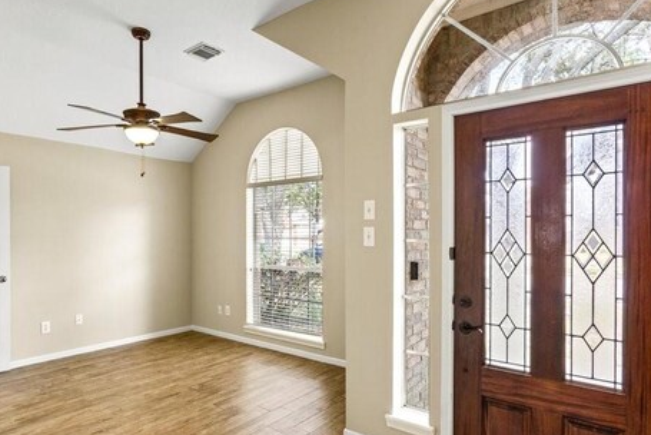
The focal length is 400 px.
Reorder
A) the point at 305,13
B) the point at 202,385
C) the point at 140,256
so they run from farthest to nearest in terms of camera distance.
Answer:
the point at 140,256
the point at 202,385
the point at 305,13

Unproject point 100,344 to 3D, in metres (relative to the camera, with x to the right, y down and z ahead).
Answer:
(-2.90, 1.64, 4.92)

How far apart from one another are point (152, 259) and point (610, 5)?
5402 millimetres

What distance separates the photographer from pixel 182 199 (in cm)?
590

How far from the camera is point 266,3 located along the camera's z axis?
119 inches

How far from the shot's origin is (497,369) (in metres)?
2.23

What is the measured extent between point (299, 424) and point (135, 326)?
10.9ft

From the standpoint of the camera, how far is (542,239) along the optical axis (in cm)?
213

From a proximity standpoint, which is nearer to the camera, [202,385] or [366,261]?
[366,261]

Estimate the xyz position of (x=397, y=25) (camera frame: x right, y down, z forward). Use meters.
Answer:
(0.44, -1.21, 2.63)

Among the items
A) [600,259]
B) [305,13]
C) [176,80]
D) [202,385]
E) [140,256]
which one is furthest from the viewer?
[140,256]

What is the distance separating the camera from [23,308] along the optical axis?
4.30 meters

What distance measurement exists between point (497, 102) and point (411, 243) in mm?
1027

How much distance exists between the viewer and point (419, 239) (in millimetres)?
2834

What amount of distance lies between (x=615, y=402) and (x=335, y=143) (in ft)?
10.7

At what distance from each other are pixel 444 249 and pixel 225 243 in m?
3.75

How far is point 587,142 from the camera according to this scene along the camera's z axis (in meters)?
2.06

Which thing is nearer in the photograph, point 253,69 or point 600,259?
point 600,259

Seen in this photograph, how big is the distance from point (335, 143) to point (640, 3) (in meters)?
2.75

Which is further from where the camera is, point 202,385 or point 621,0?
point 202,385

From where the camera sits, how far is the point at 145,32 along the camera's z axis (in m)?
3.28

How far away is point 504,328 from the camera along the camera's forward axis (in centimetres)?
224

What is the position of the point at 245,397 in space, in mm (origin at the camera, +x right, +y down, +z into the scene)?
(-730, 1625, 3486)
